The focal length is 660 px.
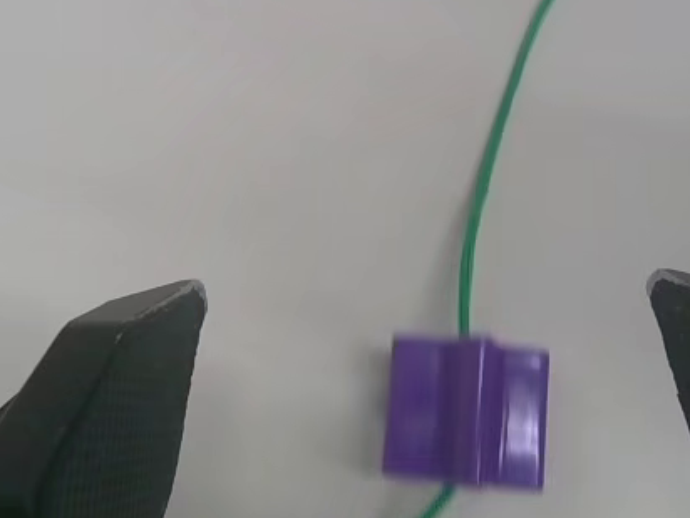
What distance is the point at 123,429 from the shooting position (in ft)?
0.234

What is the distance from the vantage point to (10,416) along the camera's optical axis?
0.063 metres

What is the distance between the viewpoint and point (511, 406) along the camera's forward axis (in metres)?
0.132

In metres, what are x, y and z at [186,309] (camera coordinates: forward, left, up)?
(0.096, 0.023, -0.007)

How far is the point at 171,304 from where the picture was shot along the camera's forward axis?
91mm

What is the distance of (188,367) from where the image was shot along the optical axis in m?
0.098

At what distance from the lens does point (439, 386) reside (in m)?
0.138

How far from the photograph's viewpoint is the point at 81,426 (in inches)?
2.49

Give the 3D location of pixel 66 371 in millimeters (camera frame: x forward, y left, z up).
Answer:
(69, 29, -11)

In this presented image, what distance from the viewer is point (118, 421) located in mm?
70

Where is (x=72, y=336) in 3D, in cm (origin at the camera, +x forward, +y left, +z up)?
(7.4, 3.0, -0.9)

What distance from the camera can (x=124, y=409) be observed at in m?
0.072
